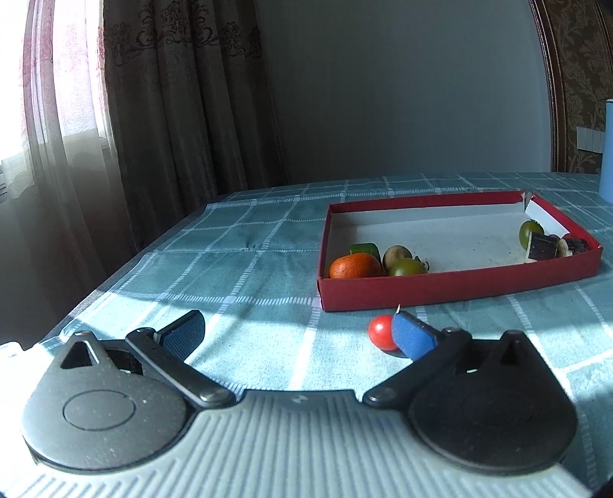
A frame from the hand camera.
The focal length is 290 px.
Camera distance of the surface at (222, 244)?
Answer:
16.3 inches
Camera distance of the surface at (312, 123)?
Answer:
49.3 inches
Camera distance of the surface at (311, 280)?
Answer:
11.5 inches
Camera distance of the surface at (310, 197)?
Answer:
21.7 inches
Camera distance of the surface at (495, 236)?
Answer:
11.9 inches
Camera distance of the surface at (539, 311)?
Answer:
7.0 inches
